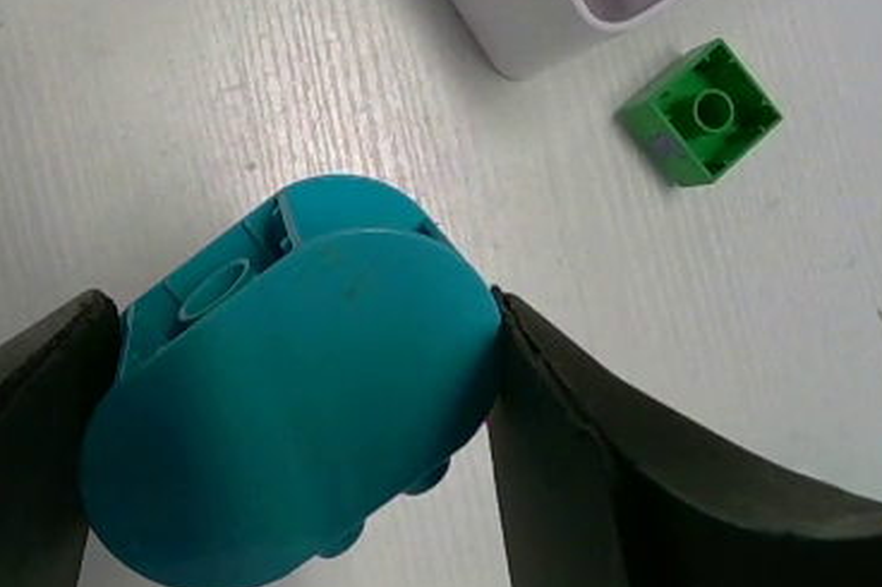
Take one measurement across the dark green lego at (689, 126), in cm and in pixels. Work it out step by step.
Actual size: about 3.7 cm
Endpoints: (652, 158), (750, 76)
Apparent size = sqrt((750 - 652)^2 + (158 - 76)^2) = 128 px
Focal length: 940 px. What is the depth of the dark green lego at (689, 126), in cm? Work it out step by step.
Distance from the camera = focal length * actual size / apparent size = 940 * 3.7 / 128 = 27.2 cm
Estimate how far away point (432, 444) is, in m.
0.13
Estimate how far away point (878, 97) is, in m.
0.31
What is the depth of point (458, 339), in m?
0.13
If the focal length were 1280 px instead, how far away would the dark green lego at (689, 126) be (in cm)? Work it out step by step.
Distance from the camera = focal length * actual size / apparent size = 1280 * 3.7 / 128 = 37.0 cm
